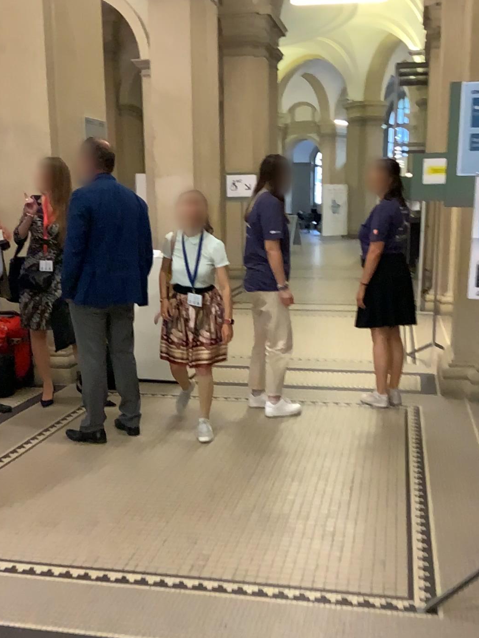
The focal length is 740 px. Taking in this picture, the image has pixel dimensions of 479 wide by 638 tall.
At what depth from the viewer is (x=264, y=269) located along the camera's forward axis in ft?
15.6

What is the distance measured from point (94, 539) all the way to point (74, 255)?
1.73 meters

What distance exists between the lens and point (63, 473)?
3.93 m

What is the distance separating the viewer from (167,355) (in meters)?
4.67

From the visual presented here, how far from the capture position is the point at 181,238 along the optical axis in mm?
4515

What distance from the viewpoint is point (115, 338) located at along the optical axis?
4509mm

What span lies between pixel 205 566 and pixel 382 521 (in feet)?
2.85

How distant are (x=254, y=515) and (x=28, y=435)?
1794 mm

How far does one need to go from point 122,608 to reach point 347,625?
0.80m

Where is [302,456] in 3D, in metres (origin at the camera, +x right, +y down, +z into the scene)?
(0.36, 0.78, 4.16)

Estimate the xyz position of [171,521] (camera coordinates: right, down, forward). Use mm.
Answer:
(-309, 918, 3326)

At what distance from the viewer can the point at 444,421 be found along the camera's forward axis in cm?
472

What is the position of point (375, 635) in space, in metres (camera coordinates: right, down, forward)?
(0.45, 1.05, 2.42)

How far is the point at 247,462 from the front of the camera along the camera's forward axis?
4061 mm

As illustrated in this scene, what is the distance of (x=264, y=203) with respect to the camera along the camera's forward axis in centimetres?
470

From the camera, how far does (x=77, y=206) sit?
4.22m
